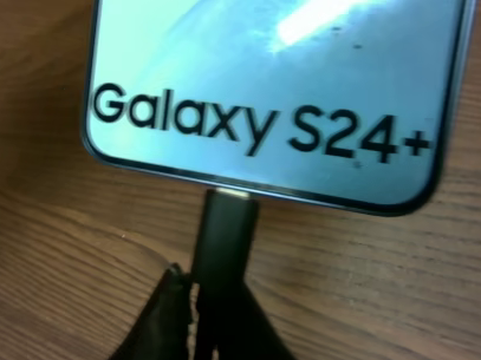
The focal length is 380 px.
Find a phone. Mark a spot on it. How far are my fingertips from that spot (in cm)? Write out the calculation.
Where the fingertips would meet: pixel (211, 290), depth ~ 9.5 cm
Phone: pixel (280, 45), depth ~ 7.5 cm
Forward = object depth - fingertip depth = 7.5 - 9.5 = -2.0 cm
Right of the fingertips ~ 1.4 cm
Down from the fingertips ~ -5.5 cm
Total distance = sqrt(forward**2 + right**2 + down**2) = sqrt((-2.0)**2 + 1.4**2 + (-5.5)**2) = 6.0 cm
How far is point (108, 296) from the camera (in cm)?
25.0
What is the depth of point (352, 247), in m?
0.225
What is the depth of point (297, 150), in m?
0.075
